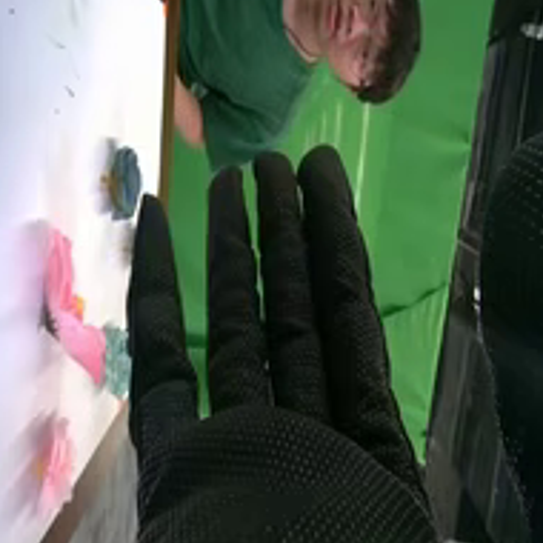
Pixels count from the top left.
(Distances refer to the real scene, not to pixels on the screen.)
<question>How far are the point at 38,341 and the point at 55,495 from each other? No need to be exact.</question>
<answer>7 centimeters</answer>
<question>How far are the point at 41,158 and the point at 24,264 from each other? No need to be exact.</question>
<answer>4 centimeters</answer>
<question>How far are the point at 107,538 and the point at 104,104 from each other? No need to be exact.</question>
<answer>201 centimeters</answer>
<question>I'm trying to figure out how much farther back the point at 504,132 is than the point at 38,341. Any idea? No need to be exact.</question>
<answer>280 centimeters</answer>
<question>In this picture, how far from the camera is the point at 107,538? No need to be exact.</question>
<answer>189 centimeters</answer>
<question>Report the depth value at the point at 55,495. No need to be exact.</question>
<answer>25 centimeters</answer>
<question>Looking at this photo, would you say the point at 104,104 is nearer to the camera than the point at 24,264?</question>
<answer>No</answer>
